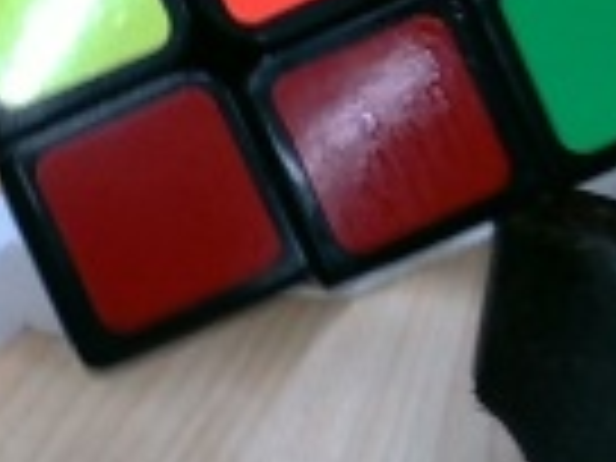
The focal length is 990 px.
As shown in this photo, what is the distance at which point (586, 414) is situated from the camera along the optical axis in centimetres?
9.4

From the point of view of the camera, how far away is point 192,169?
97 millimetres

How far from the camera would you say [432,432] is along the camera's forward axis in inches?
7.62

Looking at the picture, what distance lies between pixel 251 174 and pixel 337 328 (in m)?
0.121

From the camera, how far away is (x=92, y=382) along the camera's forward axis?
0.214 meters

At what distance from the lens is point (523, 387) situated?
4.01 inches

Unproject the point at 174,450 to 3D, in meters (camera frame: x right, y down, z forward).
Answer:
(-0.027, 0.044, 0.198)

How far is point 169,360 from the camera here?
21.6cm

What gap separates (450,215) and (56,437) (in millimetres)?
128

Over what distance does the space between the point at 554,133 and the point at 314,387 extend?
110mm

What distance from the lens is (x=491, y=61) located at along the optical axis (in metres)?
0.104

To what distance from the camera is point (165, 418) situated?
0.204 meters

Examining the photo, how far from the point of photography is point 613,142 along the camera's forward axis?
0.100 metres

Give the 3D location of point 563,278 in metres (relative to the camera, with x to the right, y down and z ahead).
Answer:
(0.021, 0.004, 0.093)

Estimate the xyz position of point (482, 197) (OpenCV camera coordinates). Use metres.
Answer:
(0.016, -0.003, 0.101)
